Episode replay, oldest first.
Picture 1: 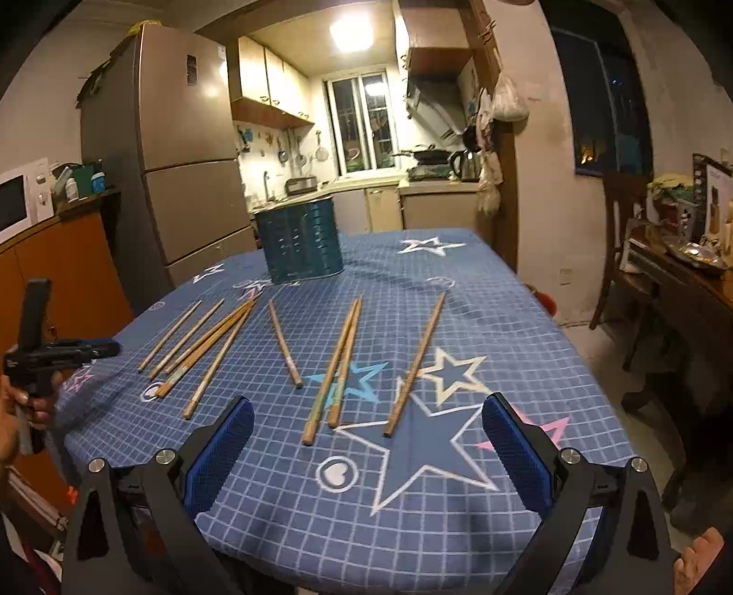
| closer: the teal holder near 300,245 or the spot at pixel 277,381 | spot at pixel 277,381 |
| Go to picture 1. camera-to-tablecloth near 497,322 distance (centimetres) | 29 |
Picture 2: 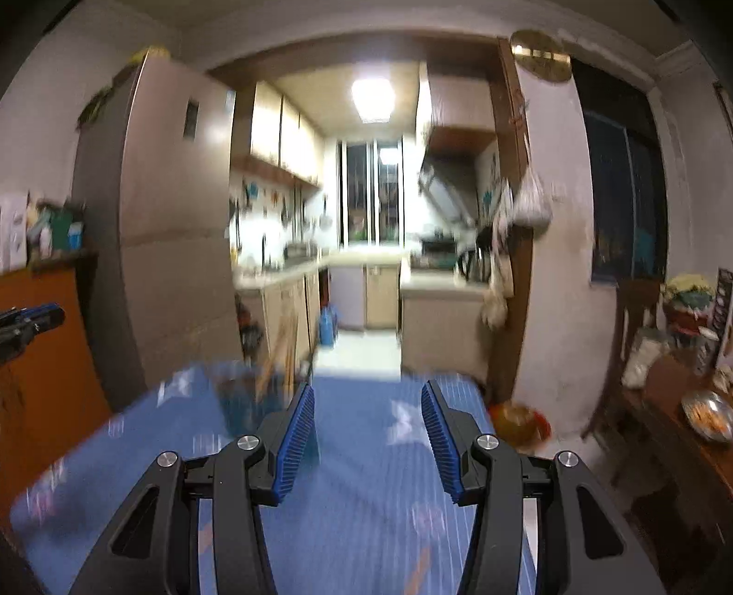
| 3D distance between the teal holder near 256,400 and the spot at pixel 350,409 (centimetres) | 24 |
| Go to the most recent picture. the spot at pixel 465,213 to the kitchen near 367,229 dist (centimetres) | 167 |
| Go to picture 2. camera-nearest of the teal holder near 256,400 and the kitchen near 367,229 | teal holder |
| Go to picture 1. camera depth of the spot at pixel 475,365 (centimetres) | 24 |
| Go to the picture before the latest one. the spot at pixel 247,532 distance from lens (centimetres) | 12 |
